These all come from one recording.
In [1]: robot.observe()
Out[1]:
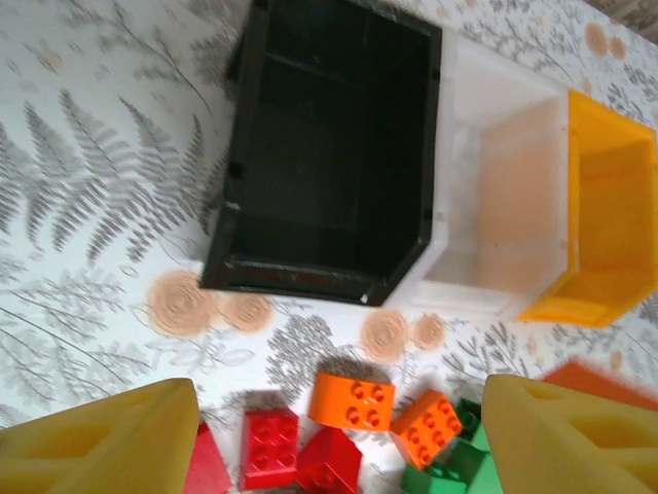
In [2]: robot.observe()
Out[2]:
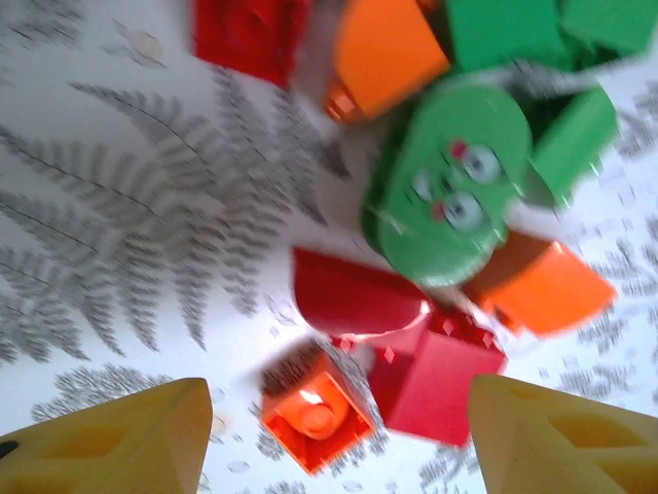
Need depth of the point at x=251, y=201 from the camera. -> Around 0.147 metres.
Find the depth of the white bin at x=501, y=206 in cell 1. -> The white bin at x=501, y=206 in cell 1 sits about 0.336 metres away.
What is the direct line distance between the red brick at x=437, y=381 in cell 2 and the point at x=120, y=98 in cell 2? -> That's roughly 0.144 metres.
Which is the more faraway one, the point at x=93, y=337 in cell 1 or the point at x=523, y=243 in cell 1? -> The point at x=523, y=243 in cell 1 is the more distant one.
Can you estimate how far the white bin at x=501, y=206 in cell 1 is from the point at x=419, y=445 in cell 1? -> It's about 0.199 metres.
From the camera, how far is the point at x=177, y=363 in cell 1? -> Somewhere near 0.241 metres.
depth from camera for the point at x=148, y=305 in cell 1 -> Depth: 0.237 metres.
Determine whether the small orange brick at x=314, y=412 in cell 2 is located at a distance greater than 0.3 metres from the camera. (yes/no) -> no
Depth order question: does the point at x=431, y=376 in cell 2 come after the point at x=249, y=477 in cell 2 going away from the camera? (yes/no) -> no
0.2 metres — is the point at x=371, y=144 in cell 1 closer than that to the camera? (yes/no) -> no
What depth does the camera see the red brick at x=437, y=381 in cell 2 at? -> I'd say 0.135 metres.
